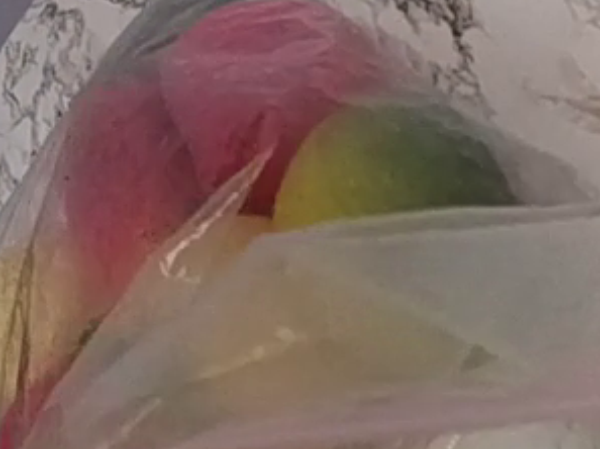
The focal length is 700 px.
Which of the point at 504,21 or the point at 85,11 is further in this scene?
the point at 85,11

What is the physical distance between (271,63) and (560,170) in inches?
3.70

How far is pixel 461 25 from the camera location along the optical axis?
246 mm

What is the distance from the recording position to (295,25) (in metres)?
0.21

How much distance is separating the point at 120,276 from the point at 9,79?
0.32 metres

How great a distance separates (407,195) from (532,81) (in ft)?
0.29

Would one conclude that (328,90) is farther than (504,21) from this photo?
No

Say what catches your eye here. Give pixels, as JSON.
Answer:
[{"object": "pink zip strip", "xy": [370, 429]}]

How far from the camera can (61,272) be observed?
230 millimetres

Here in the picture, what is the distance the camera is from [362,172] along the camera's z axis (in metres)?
0.17

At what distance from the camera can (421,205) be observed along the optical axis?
162 mm

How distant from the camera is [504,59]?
0.23 m

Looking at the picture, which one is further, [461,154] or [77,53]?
[77,53]

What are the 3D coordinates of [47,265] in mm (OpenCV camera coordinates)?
(-90, 14, 237)

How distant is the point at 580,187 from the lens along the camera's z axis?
0.652ft

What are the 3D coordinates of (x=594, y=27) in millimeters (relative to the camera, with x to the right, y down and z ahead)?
(97, -67, 213)

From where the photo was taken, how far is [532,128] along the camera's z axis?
21.6cm
